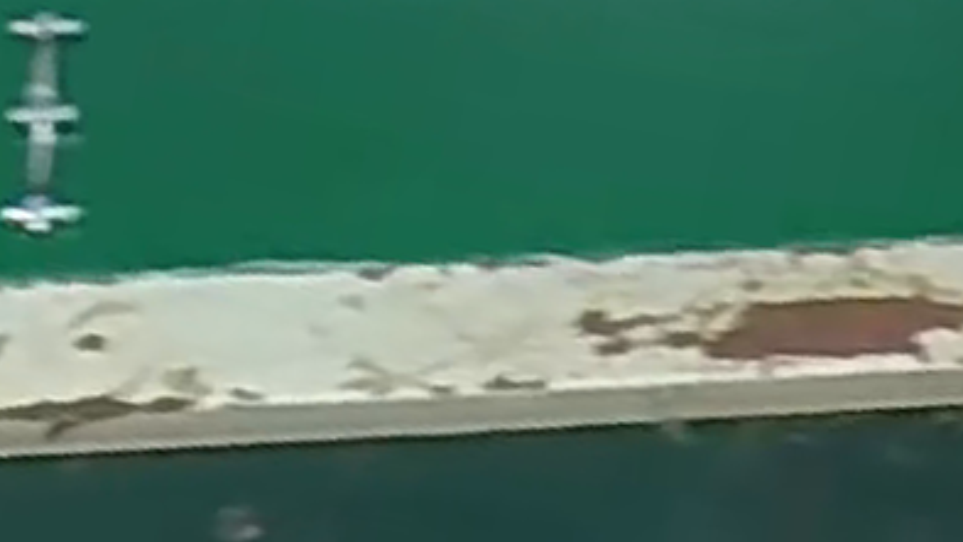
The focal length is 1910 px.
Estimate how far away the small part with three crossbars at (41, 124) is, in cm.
49.7
